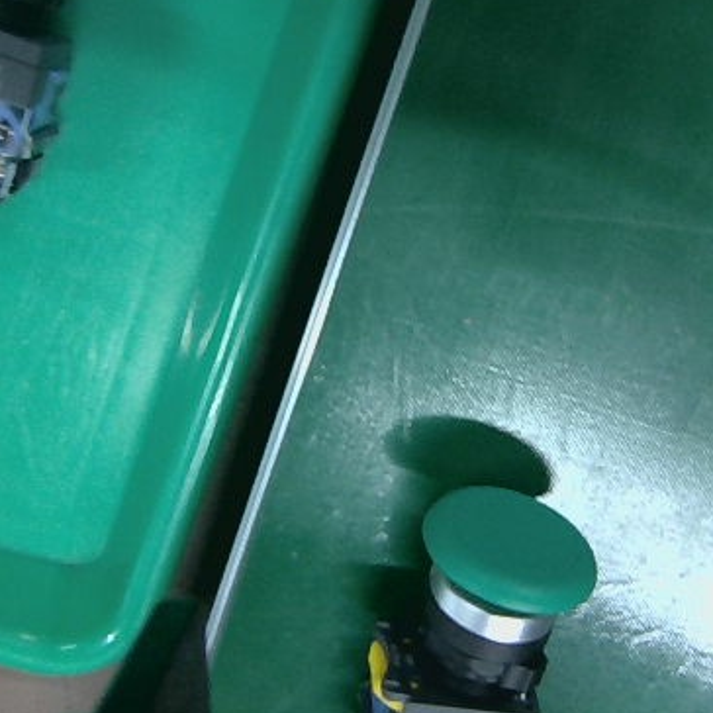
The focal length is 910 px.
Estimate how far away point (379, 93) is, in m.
0.236
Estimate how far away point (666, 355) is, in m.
0.205
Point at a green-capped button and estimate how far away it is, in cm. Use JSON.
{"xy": [504, 545], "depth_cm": 20.0}
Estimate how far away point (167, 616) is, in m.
0.137
